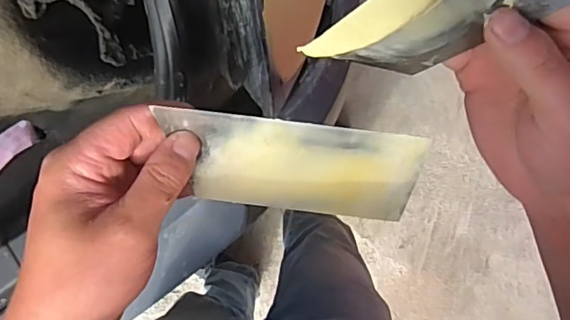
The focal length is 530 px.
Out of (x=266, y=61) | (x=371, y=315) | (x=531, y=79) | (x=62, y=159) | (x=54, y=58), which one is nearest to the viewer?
(x=531, y=79)

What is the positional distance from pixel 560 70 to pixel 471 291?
56.25 inches

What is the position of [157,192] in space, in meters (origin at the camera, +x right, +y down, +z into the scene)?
(-0.063, 0.016, 0.259)

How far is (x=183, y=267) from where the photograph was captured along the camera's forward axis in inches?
31.04

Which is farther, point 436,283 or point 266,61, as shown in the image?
point 436,283

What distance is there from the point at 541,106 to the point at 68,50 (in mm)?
427

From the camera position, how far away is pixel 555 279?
0.333m

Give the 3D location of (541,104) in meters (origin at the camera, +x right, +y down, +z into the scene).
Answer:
(0.115, -0.025, 0.235)

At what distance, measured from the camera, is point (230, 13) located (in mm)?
404

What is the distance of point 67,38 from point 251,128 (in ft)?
1.058

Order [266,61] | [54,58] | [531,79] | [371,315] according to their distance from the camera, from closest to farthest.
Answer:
[531,79] < [266,61] < [54,58] < [371,315]

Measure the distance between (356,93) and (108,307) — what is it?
1.291 meters

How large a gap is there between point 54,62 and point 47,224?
0.956 feet

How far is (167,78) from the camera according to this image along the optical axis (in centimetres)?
41.2

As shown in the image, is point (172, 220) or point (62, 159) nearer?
point (62, 159)

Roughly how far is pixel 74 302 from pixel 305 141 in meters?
0.136

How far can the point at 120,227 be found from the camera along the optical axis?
25.0cm

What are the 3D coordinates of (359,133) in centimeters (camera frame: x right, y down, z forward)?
(3.8, -1.3, 26.4)

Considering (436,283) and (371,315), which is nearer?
(371,315)

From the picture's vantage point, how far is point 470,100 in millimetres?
304

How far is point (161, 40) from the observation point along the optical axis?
39.6cm

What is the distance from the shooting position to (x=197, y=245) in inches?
30.87

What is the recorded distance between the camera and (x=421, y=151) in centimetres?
26.9
